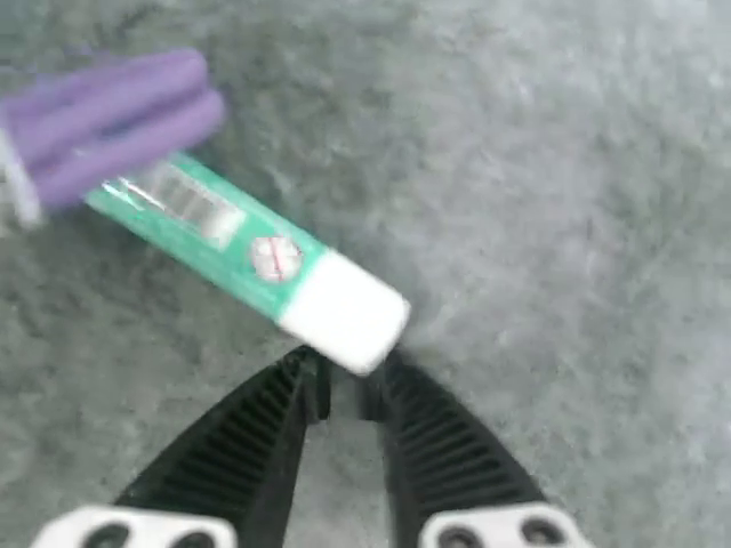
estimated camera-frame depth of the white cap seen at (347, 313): 10.8 cm.
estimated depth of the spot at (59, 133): 8.9 cm.
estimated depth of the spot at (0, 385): 11.6 cm.
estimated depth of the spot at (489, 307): 12.4 cm.
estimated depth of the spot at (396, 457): 9.5 cm.
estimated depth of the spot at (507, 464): 9.1 cm.
